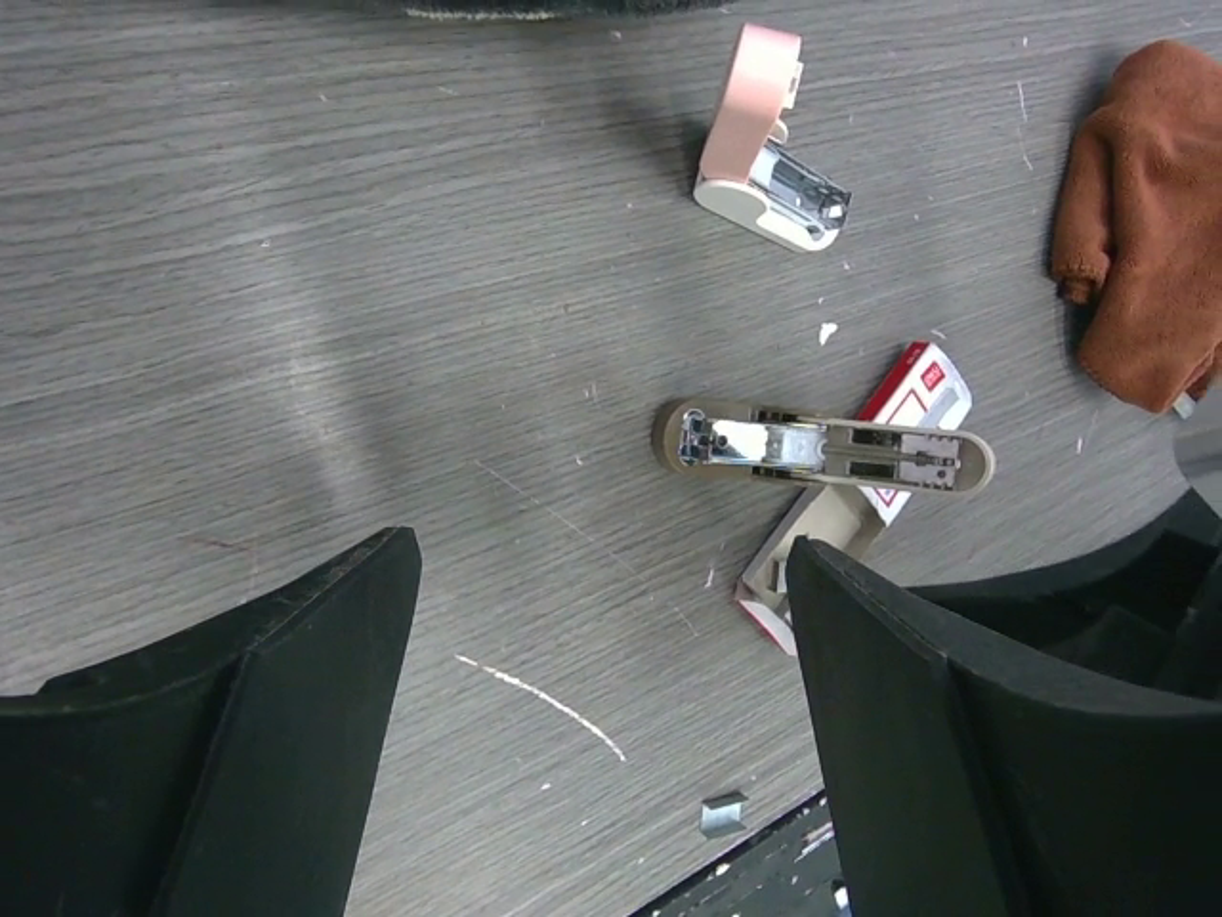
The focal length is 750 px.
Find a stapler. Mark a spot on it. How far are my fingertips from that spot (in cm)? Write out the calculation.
Where the fingertips would meet: pixel (600, 546), depth ≈ 14.9 cm
Stapler: pixel (711, 438), depth ≈ 26.0 cm
Forward = object depth - fingertip depth = 26.0 - 14.9 = 11.1 cm
Right of the fingertips ≈ 3.7 cm
Down from the fingertips ≈ -2.5 cm
Distance = √(forward² + right² + down²) = √(11.1² + 3.7² + (-2.5)²) = 12.0 cm
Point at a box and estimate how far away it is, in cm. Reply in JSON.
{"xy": [923, 392], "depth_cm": 30.5}
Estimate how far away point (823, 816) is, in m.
0.324
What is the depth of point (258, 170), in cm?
19.5
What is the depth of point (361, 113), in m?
0.205
